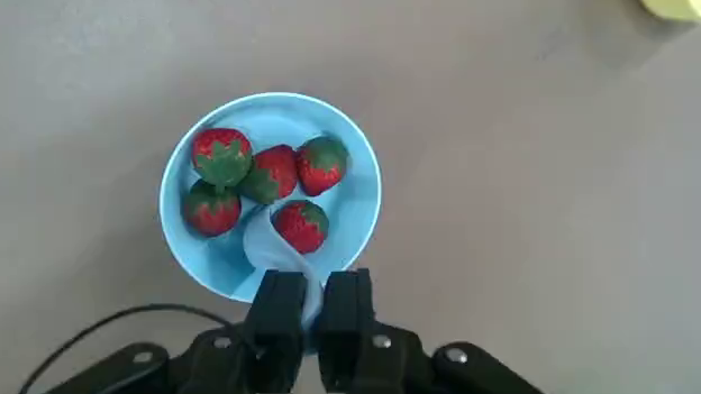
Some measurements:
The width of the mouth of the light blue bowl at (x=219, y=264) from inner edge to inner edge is 0.113 meters.
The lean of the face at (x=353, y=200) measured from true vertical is 18 deg.
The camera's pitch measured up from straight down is 27 deg.
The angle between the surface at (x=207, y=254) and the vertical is 24 deg.
